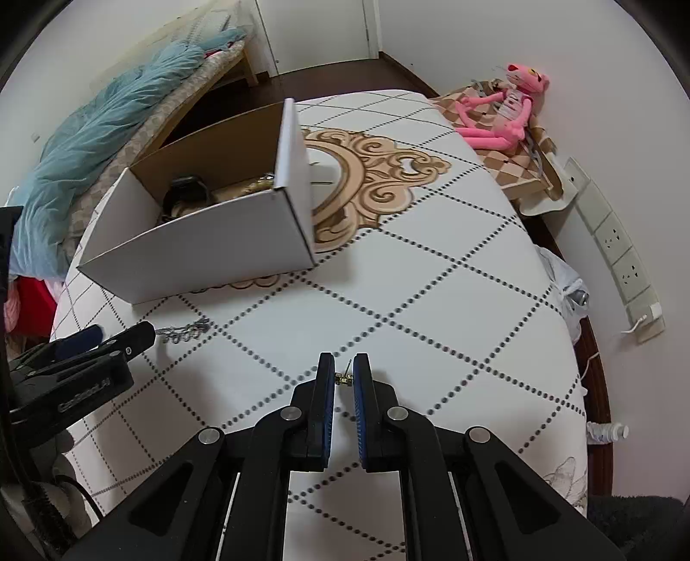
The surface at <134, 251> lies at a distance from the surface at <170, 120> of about eight hundred fifty-seven millimetres.
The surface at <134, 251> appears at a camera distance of one hundred twenty-four millimetres.
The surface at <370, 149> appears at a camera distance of two hundred twenty-three millimetres.
